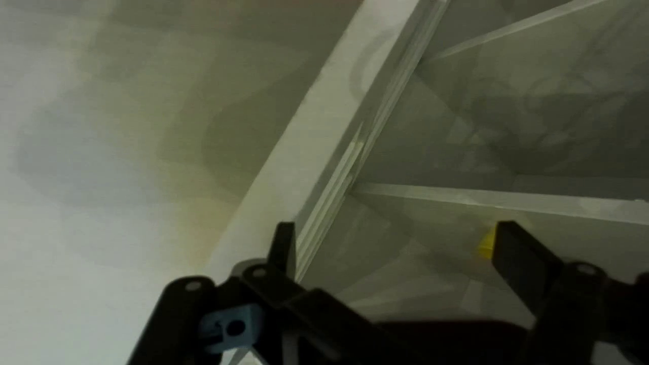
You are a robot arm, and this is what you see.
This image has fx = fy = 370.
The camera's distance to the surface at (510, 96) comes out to 26.4 inches.
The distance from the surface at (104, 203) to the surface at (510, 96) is 27.1 inches.
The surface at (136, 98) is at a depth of 21.3 inches.
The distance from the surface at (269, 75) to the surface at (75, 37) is 10.9 inches.
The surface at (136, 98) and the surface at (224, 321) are 20.6 inches apart.
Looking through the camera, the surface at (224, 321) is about 4.3 inches away.
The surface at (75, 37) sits 19.8 inches from the camera.
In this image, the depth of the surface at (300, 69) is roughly 26.1 inches.
